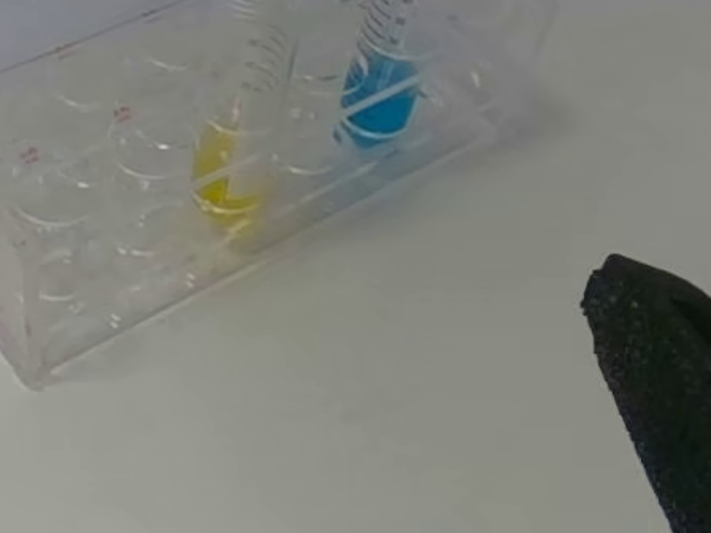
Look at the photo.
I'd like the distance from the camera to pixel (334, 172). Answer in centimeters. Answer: 42.6 cm.
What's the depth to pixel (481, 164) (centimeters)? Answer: 47.1 cm.
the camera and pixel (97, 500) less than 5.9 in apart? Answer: Nope.
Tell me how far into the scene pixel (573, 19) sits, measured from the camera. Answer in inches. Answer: 21.4 in.
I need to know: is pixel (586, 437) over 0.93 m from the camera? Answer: Nope.
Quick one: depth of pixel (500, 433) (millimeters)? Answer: 391 mm.
